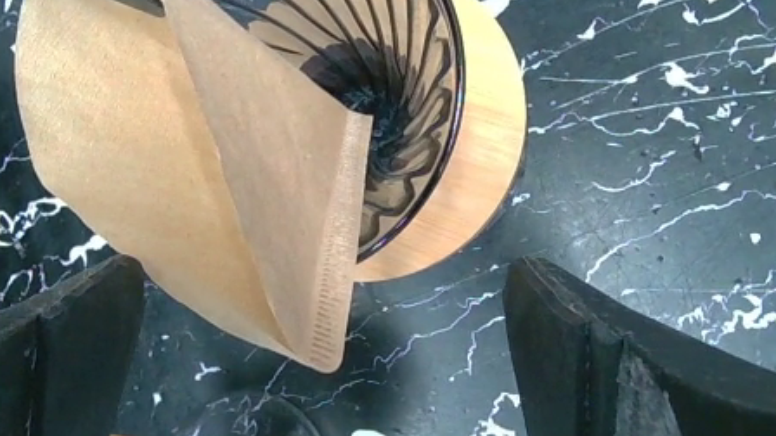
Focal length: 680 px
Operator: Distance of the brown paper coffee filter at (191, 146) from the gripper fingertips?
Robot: 4.2 cm.
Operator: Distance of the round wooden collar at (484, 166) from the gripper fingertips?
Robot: 10.4 cm.
